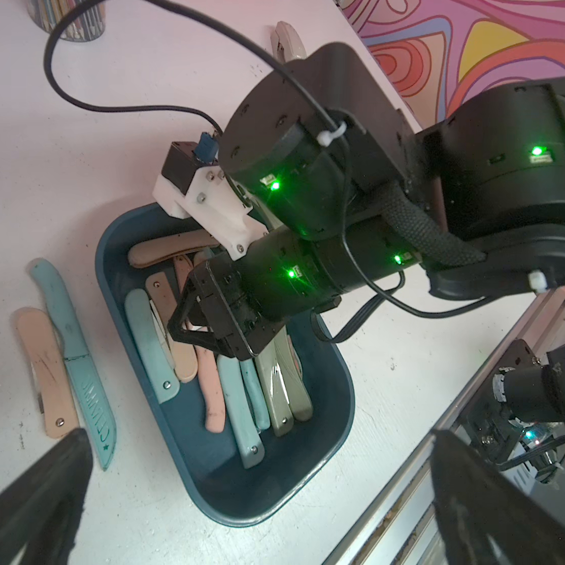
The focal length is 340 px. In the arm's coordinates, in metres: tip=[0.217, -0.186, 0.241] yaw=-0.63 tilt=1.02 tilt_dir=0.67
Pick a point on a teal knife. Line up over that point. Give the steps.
Teal knife: pixel (84, 377)
Spot straight below the gripper: (143, 449)
Offset right in the image ≈ -0.054 m
Offset up in the image ≈ 0.047 m
Image right, in the arm's axes = (cos(yaw), sin(yaw)) = (cos(-0.63), sin(-0.63)) = (0.808, -0.589)
Image up, in the arm's axes = (-sin(yaw), cos(yaw)) = (0.589, 0.808)
Move = offset right × image right + offset up × image up = -0.054 × (0.808, -0.589) + 0.047 × (0.589, 0.808) = (-0.016, 0.070) m
Goal = tip + move = (0.217, -0.186) + (-0.016, 0.070) = (0.201, -0.116) m
Length of the move = √((-0.016)² + 0.070²) = 0.072 m
Lined up before moving (within 0.02 m)? 0.072 ≥ 0.02, so no
